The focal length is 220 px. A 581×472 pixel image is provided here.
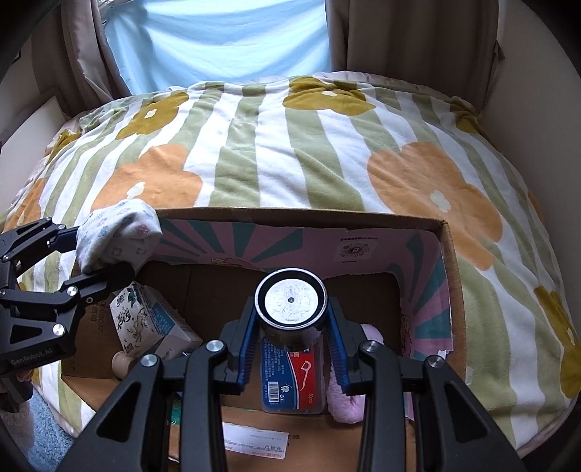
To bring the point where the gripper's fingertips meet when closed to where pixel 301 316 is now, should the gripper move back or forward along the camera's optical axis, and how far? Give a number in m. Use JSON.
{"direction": "back", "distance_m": 0.032}

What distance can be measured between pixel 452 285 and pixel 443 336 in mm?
33

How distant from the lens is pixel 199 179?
1.073 feet

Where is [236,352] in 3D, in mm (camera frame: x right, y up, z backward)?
(-20, -38, -74)

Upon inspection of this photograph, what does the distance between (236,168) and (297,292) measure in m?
0.286

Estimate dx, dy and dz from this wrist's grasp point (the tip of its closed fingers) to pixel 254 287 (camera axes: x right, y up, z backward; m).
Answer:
(-0.036, -0.001, -0.086)

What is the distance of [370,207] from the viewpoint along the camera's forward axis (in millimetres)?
273

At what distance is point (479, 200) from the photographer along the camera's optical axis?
1.004 feet

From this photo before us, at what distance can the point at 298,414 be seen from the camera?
0.150m

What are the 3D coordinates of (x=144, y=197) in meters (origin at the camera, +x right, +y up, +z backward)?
(-0.241, 0.085, -0.307)

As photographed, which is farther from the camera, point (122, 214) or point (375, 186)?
point (375, 186)

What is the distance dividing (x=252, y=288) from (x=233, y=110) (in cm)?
52.0

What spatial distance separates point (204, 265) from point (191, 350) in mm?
92

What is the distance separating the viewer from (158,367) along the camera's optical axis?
0.199 feet

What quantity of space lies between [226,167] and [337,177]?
17.6 centimetres

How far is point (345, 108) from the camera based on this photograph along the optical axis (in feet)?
1.478

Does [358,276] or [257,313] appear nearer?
[257,313]

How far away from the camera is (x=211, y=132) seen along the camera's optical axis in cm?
43.2

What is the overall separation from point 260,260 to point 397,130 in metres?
0.417

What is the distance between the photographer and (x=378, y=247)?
159 mm

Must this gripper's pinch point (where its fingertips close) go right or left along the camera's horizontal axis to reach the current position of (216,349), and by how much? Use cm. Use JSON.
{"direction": "left", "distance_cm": 2.8}

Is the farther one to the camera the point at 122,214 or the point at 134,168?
the point at 134,168

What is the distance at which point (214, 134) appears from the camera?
431mm

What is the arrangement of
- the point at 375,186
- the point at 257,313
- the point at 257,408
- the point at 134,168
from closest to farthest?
the point at 257,313 → the point at 257,408 → the point at 375,186 → the point at 134,168

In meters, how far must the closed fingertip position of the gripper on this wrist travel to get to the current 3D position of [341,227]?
0.059

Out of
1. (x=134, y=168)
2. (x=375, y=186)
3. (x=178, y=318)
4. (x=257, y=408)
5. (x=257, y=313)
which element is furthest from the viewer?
(x=134, y=168)

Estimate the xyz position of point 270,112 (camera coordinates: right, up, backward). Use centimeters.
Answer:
(-4.8, 33.6, -47.5)
